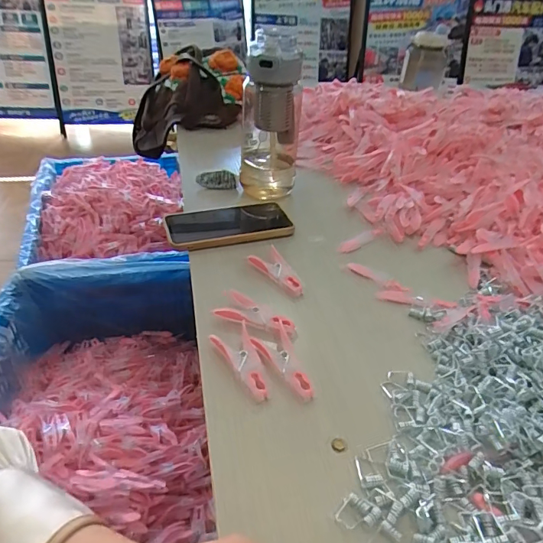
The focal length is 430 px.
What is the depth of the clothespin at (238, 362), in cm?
36.5
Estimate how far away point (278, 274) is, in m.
0.468
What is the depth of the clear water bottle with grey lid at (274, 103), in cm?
59.0
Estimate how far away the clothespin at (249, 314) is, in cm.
41.5
